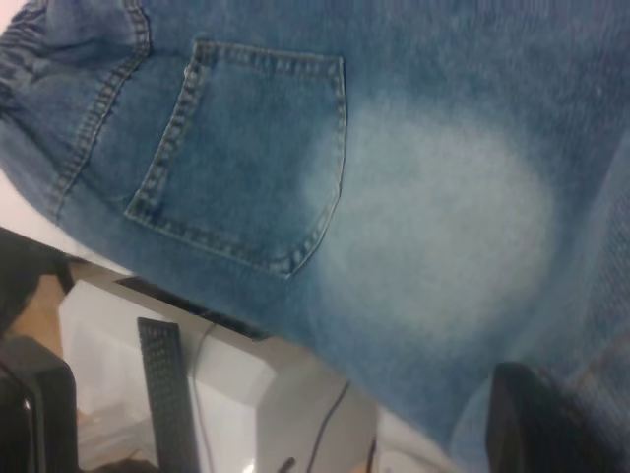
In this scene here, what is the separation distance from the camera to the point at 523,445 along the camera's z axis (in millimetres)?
92

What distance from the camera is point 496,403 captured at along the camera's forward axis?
0.359 ft

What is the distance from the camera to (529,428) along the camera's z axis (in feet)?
0.316

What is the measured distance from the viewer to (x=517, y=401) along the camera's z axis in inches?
4.14

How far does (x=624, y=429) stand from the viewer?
10.2cm

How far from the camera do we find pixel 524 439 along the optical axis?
93mm
